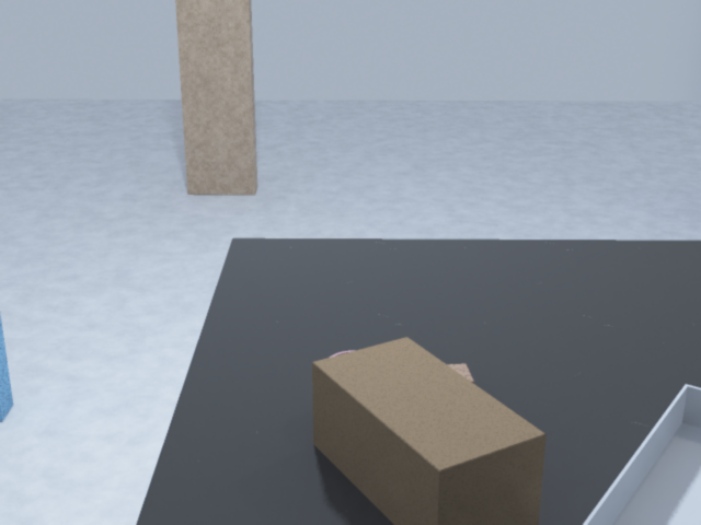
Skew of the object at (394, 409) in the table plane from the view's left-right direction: 60 degrees
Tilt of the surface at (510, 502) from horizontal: 90 degrees
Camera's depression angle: 22 degrees
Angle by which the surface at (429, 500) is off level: 90 degrees
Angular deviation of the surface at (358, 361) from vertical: 90 degrees
